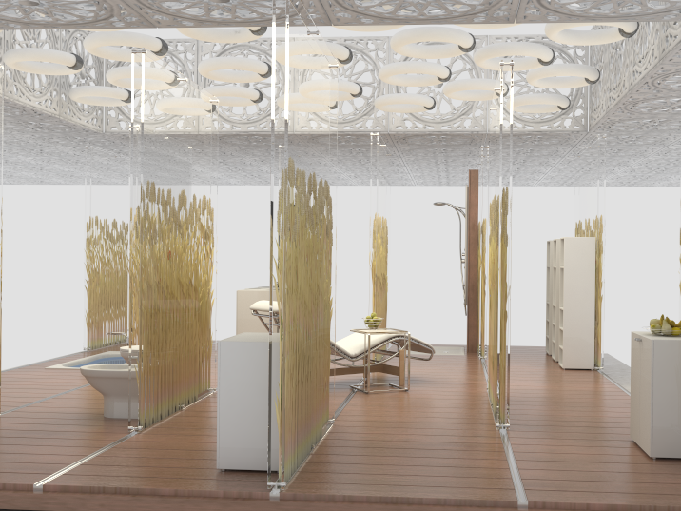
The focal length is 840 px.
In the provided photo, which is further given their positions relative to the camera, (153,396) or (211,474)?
(153,396)

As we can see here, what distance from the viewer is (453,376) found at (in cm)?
868

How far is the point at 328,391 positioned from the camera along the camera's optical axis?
19.1ft

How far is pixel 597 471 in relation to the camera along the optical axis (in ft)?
15.5

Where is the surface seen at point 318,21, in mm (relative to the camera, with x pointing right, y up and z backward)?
(-148, 1575, -5715)

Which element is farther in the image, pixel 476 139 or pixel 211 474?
pixel 476 139

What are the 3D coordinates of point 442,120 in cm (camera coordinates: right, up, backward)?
(128, 169, -1055)

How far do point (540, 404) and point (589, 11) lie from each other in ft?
10.6

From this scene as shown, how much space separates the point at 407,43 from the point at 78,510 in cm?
447

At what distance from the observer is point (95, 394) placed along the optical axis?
7433mm

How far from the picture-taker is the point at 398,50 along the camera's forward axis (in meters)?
7.29

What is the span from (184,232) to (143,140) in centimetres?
107

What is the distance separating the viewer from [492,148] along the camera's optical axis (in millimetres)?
7155

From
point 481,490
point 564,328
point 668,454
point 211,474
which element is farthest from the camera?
point 564,328

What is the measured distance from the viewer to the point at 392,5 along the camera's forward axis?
5.74m

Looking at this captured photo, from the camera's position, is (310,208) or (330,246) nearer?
(310,208)

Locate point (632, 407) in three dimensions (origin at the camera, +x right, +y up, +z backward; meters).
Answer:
(1.94, -1.01, -5.49)

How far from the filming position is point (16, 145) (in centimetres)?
1236

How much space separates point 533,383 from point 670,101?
10.1 feet

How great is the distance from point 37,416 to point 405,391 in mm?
3108

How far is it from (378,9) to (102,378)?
10.8 feet

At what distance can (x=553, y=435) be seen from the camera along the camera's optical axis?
225 inches

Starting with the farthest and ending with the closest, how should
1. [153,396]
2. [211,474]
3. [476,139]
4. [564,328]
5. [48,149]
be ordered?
1. [48,149]
2. [476,139]
3. [564,328]
4. [153,396]
5. [211,474]
